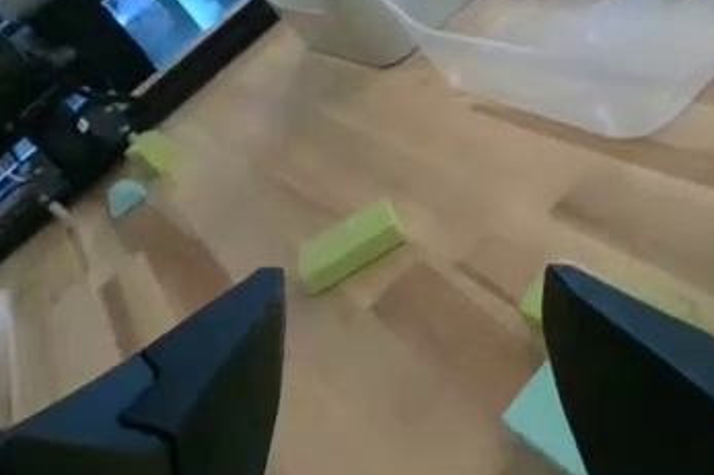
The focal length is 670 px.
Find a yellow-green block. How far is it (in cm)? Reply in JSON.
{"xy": [367, 235], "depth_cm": 36.5}
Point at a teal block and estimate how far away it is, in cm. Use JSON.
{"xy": [536, 414], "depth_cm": 23.5}
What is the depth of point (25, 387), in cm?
48.0
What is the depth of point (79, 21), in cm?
106.8
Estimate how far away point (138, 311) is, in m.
0.470
